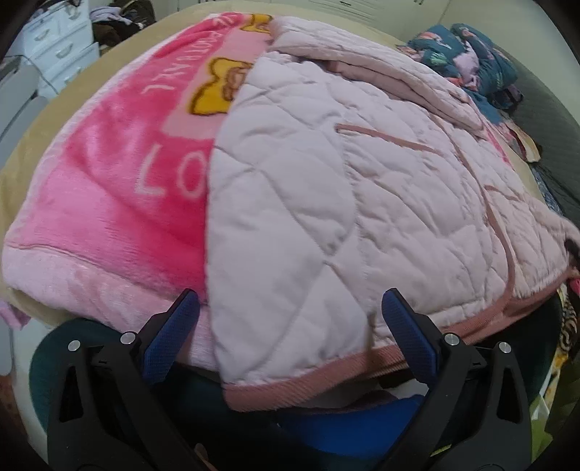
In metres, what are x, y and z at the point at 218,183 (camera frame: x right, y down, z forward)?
(-0.042, -0.028, 0.124)

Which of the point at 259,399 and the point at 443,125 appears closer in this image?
the point at 259,399

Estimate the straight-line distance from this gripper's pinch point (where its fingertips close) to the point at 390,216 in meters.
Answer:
0.082

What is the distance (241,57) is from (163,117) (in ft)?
0.672

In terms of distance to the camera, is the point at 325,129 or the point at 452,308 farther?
the point at 325,129

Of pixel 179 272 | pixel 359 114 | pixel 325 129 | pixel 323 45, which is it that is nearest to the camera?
pixel 179 272

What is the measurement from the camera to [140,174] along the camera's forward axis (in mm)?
139

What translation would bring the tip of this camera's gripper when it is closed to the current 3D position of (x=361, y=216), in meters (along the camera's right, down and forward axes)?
(0.046, -0.044, 0.007)

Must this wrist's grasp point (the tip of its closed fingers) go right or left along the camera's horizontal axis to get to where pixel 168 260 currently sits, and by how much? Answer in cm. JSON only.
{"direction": "left", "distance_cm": 6.9}

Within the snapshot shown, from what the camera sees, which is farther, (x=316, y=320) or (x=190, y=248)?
(x=190, y=248)

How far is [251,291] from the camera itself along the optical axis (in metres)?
0.090

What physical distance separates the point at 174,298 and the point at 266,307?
0.058 m

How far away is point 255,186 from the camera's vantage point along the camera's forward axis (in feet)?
0.404

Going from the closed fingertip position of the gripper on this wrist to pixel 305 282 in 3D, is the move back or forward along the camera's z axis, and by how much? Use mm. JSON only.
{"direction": "back", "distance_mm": 29}

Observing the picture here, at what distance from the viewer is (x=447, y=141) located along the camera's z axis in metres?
0.248

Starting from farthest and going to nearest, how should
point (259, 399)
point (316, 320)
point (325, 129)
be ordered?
point (325, 129) → point (316, 320) → point (259, 399)

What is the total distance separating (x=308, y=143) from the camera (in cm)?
15.6

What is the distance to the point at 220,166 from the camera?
0.132 meters

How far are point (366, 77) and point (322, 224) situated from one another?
288 mm

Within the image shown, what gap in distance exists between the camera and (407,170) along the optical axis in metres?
0.164

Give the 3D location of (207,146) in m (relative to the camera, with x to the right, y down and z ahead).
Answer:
(-0.069, -0.070, 0.168)

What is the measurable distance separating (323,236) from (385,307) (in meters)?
0.052

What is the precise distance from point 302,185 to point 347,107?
0.139 metres

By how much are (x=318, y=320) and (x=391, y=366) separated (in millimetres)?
63

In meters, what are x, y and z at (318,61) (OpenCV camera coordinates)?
(0.042, -0.250, 0.258)

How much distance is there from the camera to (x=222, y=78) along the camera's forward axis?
0.757 ft

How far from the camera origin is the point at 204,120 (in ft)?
0.611
